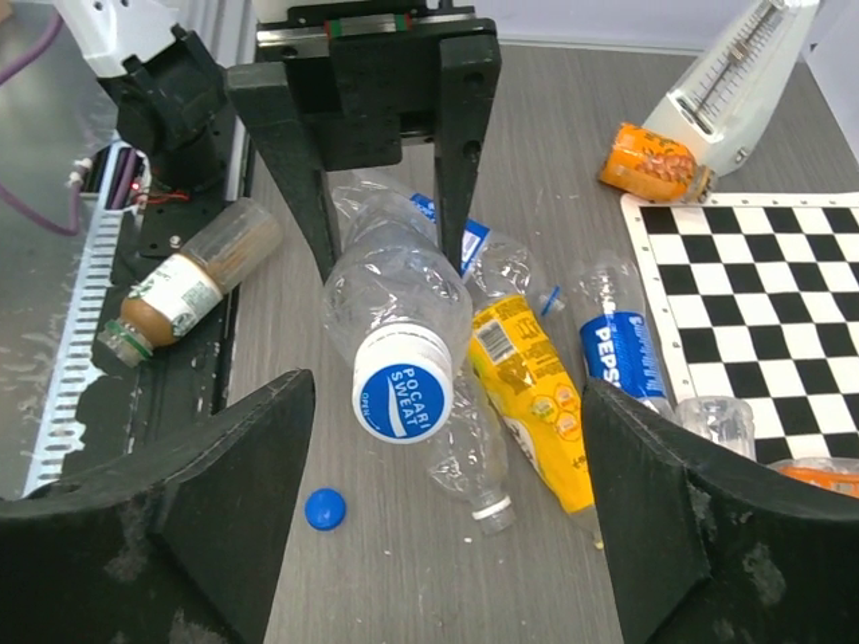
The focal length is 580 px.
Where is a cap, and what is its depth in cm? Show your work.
Position in the image: (403, 361)
Edge pixels: (398, 443), (408, 323)
Apparent span = sqrt((408 - 398)**2 + (443 - 323)**2) = 120 px
Physical span ~ 3.6 cm
Distance = focal length * physical span / apparent span = 580 * 3.6 / 120 = 17.4 cm
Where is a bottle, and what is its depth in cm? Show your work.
Position in the image: (197, 275)
Edge pixels: (114, 350), (269, 213)
Apparent span = sqrt((269 - 114)**2 + (350 - 213)**2) = 207 px
Physical span ~ 16.6 cm
Distance = focal length * physical span / apparent span = 580 * 16.6 / 207 = 46.5 cm
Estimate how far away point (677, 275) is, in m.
0.58
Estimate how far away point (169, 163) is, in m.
0.51
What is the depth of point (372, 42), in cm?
20.2
